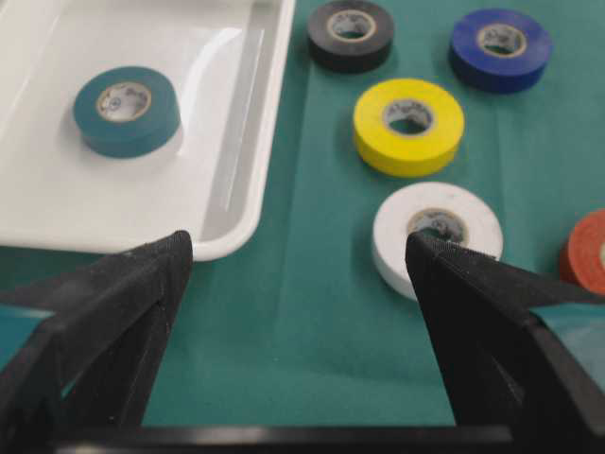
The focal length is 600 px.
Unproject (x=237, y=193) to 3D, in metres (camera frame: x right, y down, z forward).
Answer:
(-0.036, -0.018, 0.381)

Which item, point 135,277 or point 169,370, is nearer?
point 135,277

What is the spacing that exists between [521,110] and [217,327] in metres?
0.271

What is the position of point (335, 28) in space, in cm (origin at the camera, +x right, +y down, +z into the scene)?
(3.3, -15.6, 48.5)

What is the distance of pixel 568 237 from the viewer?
0.367 m

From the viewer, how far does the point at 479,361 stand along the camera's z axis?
0.428ft

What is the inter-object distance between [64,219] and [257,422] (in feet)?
0.607

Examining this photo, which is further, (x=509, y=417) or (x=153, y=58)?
(x=153, y=58)

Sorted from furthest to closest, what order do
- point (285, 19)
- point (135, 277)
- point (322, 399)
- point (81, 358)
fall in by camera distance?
point (285, 19)
point (322, 399)
point (135, 277)
point (81, 358)

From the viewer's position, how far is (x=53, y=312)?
0.336 feet

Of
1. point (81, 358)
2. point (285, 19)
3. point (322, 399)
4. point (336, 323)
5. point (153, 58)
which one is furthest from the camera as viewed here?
point (153, 58)

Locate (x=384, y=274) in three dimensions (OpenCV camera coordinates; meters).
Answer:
(0.054, 0.032, 0.364)

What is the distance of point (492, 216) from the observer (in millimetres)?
368

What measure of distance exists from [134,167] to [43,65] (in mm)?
136

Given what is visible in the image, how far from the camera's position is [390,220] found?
36.9 centimetres

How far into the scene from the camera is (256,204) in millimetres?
348

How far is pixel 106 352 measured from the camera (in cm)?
13.6

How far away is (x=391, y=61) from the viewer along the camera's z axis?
1.550 ft

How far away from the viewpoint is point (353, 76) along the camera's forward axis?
465 mm

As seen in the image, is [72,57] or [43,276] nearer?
[43,276]

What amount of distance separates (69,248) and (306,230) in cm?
14.4

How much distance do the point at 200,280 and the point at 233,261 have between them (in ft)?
0.078

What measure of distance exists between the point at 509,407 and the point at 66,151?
376 mm
